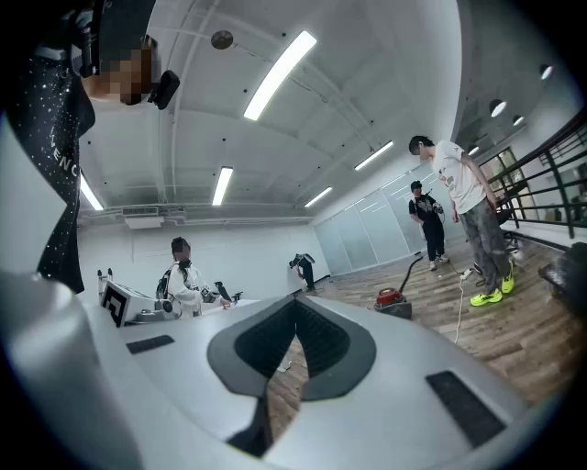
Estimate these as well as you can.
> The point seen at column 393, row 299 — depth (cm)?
108
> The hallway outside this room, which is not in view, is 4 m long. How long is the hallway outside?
The hallway outside is 4 m long.
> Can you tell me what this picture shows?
A fisheye view from behind a grey and black gripper shows several people in a bright white room with a wood-look floor and ceiling lights.
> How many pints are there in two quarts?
Four pints
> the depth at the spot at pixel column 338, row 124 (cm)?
298
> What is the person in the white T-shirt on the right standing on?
The person is standing on a wood-look floor.
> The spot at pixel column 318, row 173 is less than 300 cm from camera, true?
Nope
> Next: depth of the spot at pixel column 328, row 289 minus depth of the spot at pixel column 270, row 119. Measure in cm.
153
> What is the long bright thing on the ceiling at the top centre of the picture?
A ceiling light
